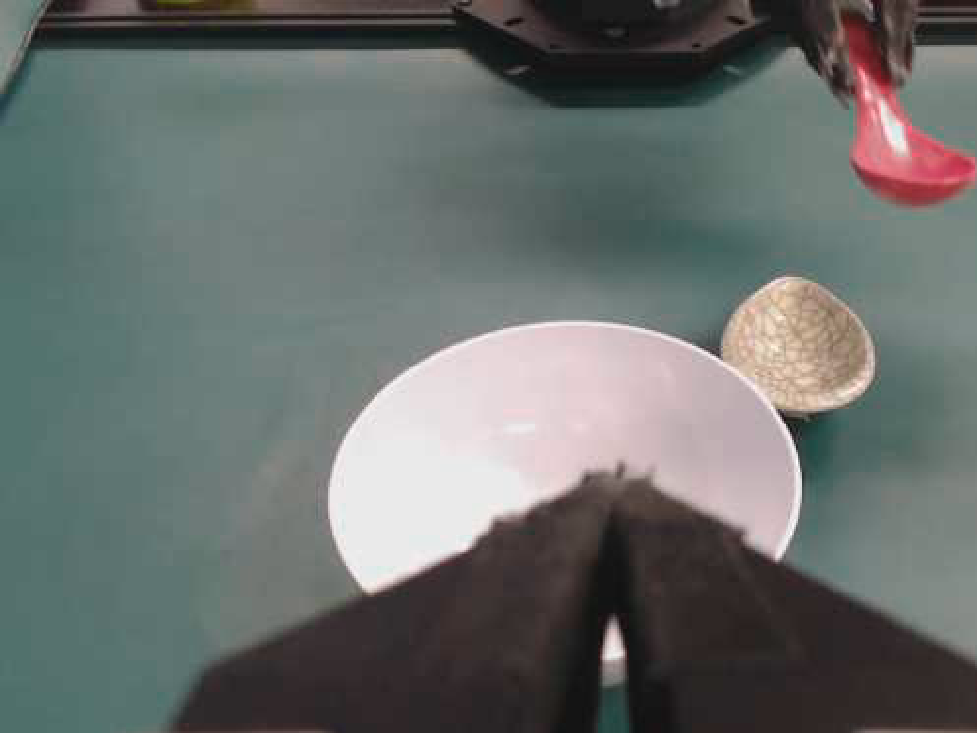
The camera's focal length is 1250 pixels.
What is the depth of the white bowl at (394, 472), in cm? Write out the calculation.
Actual size ≈ 15.6 cm
Edges: (332, 466), (787, 429)
Size in pixels = √((787 - 332)² + (466 - 429)²) = 457 px
Depth = focal length · actual size / size in pixels = 1250 · 15.6 / 457 = 42.7 cm
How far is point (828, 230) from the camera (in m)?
0.60
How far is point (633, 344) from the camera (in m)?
0.48
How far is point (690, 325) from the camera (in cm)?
55.3
